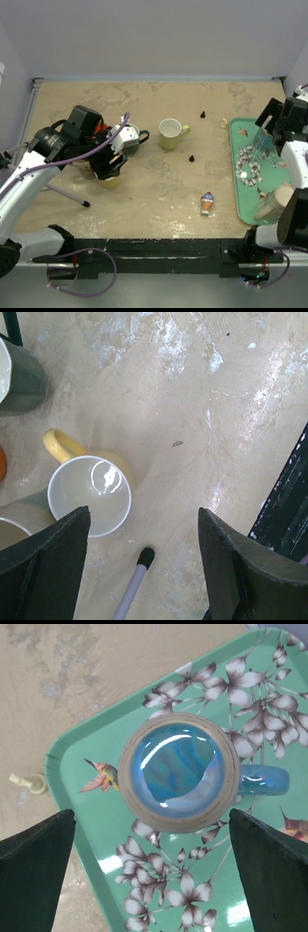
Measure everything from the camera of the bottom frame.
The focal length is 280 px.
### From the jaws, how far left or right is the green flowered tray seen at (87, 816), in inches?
2.8 left

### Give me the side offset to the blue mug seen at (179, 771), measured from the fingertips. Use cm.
1.9 right

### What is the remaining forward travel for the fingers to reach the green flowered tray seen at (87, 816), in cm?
10.5

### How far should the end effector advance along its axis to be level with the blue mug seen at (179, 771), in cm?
4.7

